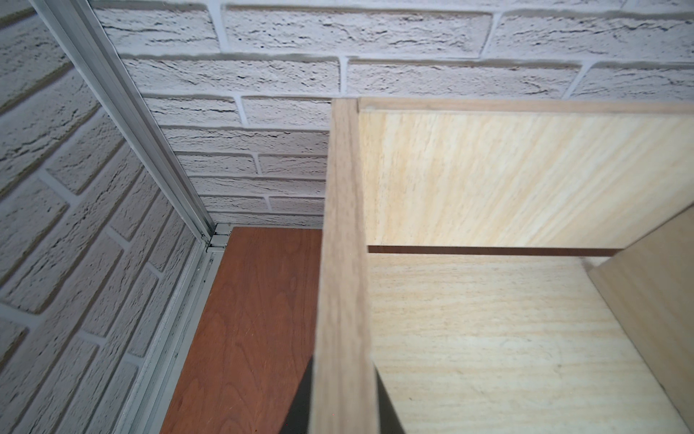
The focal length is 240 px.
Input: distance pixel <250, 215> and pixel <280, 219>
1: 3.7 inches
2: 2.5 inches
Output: 2
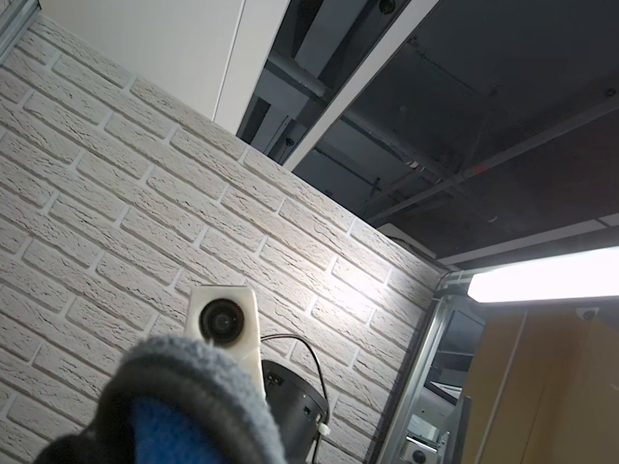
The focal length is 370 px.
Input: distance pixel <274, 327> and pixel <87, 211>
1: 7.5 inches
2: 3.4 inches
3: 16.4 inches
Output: 3
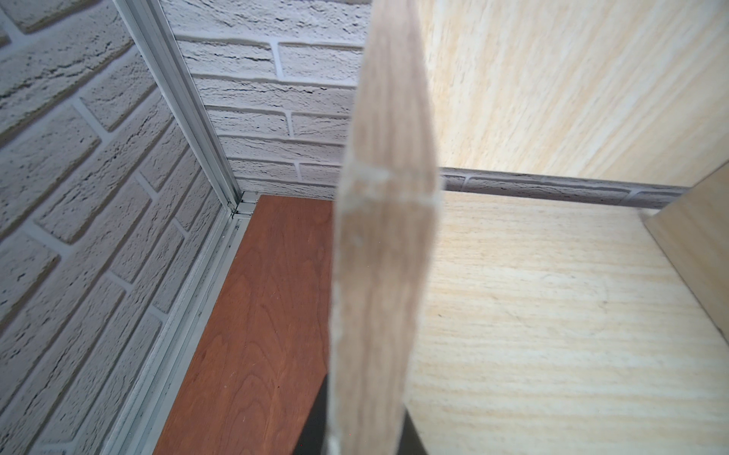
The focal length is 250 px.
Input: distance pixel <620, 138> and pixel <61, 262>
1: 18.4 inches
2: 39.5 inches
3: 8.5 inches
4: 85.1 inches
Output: 1
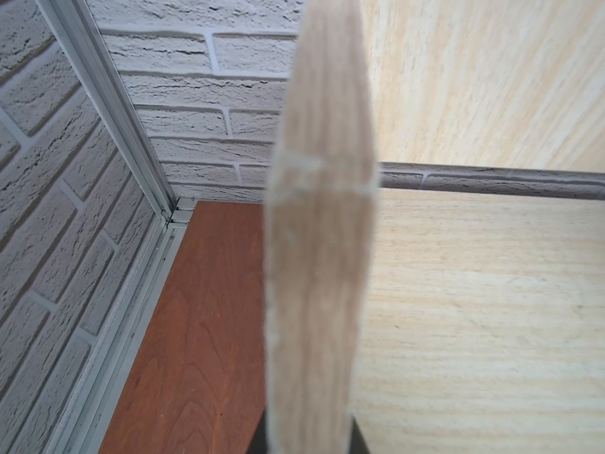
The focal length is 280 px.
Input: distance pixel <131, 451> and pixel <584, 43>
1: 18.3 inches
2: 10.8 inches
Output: 1
